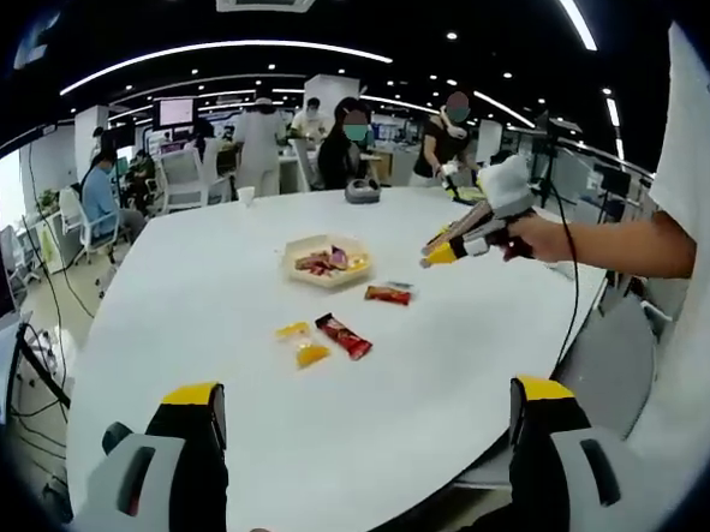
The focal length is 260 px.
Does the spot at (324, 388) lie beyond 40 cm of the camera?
no

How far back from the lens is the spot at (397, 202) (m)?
It's roughly 1.108 m from the lens.

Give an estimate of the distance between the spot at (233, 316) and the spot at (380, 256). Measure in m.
About 0.377 m, straight-line.

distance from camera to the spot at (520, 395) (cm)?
Looks like 7.7 cm.

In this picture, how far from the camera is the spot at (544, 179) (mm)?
The camera is 1598 mm from the spot at (544, 179).

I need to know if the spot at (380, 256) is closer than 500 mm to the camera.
no

